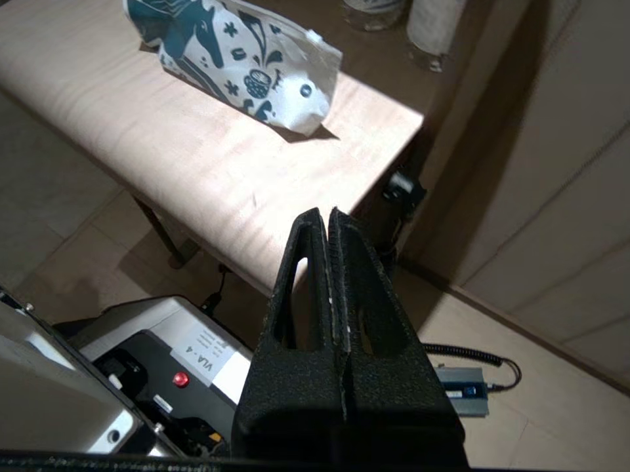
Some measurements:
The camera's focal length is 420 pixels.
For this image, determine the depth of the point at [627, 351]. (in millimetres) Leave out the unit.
901
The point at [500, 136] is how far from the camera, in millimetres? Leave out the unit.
645
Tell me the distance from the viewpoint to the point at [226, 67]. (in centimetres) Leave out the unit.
36.9
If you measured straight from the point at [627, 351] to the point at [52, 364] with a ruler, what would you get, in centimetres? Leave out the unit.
103.0
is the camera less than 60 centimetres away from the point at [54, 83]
yes
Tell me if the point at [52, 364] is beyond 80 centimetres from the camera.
no
